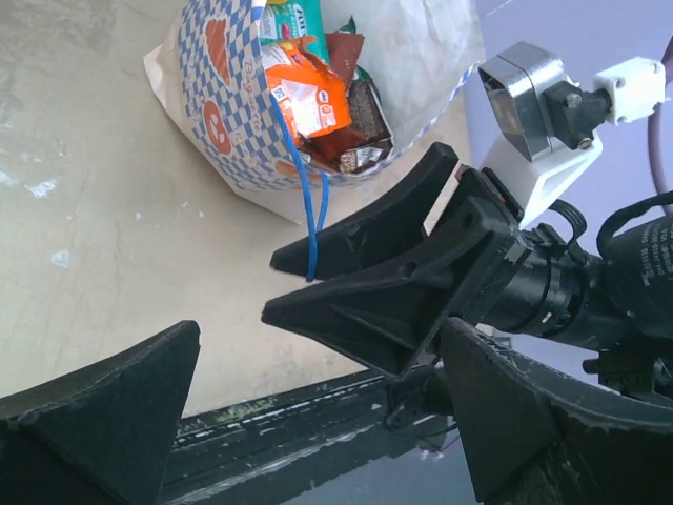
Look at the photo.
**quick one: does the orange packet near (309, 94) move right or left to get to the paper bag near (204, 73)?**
left

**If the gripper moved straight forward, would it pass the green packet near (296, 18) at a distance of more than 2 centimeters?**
yep

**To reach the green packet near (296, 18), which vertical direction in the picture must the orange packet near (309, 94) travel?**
up

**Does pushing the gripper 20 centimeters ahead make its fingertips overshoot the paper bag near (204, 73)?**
nope

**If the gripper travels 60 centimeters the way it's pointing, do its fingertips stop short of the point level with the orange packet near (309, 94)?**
nope

